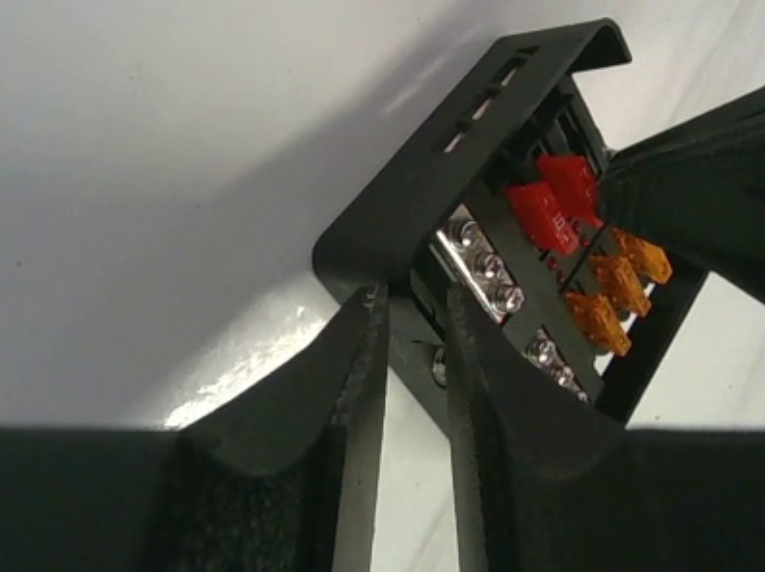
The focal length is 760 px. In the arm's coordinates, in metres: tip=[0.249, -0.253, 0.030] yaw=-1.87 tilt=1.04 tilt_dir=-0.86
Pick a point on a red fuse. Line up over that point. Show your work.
Red fuse: at (534, 205)
Spot straight below the gripper: (322, 280)
Offset right in the image: about 0.036 m
Offset up in the image: about 0.016 m
Image right, in the arm's axes = (cos(yaw), sin(yaw)) = (cos(-1.87), sin(-1.87)) = (-0.295, -0.956)
Image up, in the arm's axes = (-sin(yaw), cos(yaw)) = (0.956, -0.295)
Move = offset right * image right + offset up * image up = 0.036 * (-0.295, -0.956) + 0.016 * (0.956, -0.295) = (0.005, -0.039) m
New position = tip + move = (0.249, -0.253) + (0.005, -0.039) = (0.254, -0.292) m
Distance to move = sqrt(0.005^2 + (-0.039)^2) = 0.039 m
Already lined up (within 0.02 m)? 0.039 >= 0.02, so no
